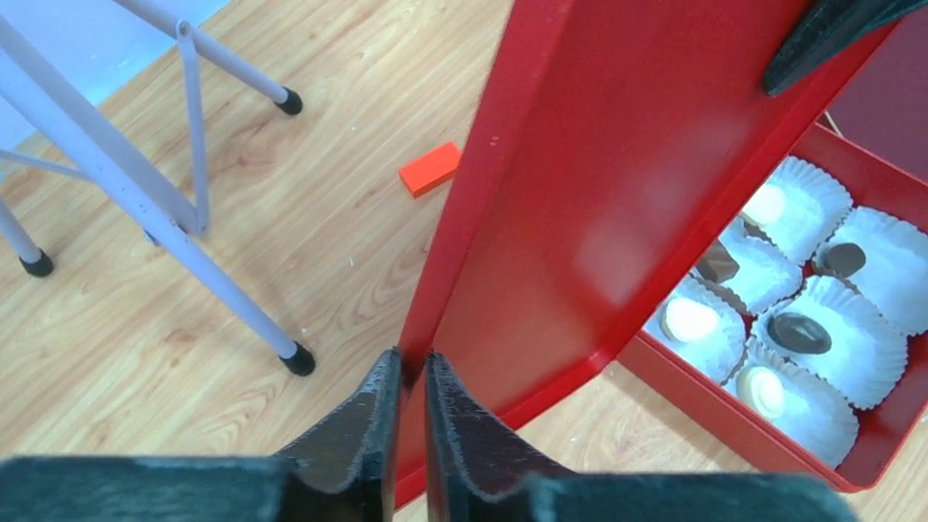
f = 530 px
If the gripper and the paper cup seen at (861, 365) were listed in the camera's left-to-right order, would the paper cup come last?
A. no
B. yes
B
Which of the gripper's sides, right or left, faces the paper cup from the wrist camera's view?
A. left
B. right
B
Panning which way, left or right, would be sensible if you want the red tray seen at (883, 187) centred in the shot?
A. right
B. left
A
